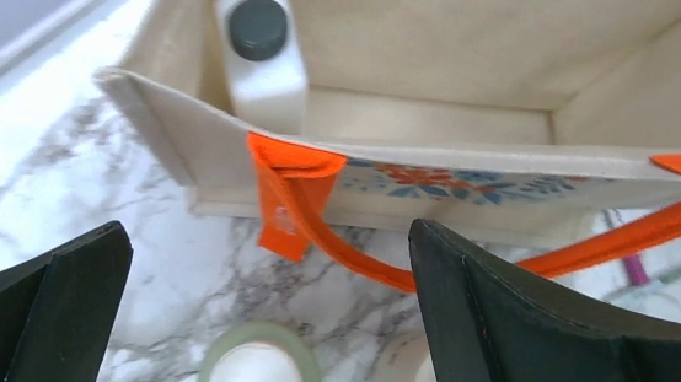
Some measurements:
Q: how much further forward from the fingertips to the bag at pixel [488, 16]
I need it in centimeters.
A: 21.3 centimeters
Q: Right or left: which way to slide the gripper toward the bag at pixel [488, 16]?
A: right
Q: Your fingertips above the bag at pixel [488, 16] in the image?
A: no
